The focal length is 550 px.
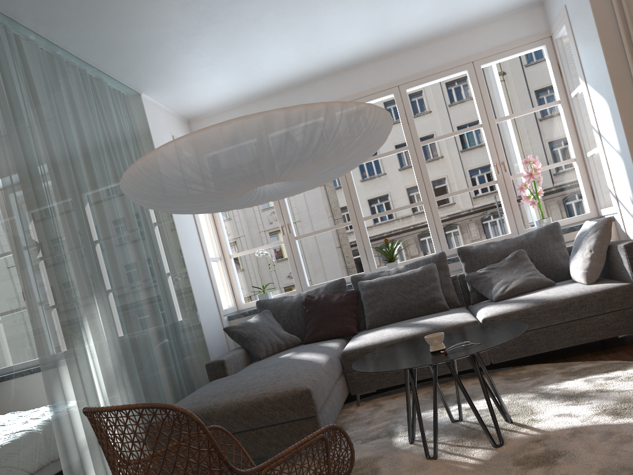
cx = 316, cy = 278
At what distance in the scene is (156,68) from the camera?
4.16 m

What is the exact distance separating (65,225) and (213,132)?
1.33 meters

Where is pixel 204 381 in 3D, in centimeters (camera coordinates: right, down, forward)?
(-88, 81, 431)

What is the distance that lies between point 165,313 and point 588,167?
12.4ft

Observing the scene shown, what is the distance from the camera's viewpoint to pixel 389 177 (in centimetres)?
5967

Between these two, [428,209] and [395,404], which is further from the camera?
[428,209]

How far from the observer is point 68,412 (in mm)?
2708

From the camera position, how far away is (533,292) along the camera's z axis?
152 inches

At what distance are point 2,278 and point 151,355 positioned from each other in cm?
126

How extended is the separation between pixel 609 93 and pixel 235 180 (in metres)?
3.01

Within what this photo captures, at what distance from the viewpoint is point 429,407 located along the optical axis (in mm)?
3280

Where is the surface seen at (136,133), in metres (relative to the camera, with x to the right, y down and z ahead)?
(-1.40, -1.13, 4.26)

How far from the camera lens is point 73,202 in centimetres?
321

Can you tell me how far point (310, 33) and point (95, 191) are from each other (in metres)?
2.06

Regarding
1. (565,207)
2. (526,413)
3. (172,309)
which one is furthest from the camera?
(565,207)

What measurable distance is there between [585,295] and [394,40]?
9.13 ft

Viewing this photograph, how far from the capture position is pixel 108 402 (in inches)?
120

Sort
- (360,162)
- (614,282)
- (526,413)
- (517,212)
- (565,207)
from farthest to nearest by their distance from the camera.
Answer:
(565,207) → (517,212) → (614,282) → (360,162) → (526,413)

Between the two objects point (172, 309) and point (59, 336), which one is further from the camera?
point (172, 309)

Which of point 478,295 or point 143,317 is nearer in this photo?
point 143,317

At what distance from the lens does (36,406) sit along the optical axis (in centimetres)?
251

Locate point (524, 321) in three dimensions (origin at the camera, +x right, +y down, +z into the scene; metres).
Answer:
(1.34, 0.27, 3.51)

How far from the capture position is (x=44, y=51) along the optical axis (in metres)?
3.32
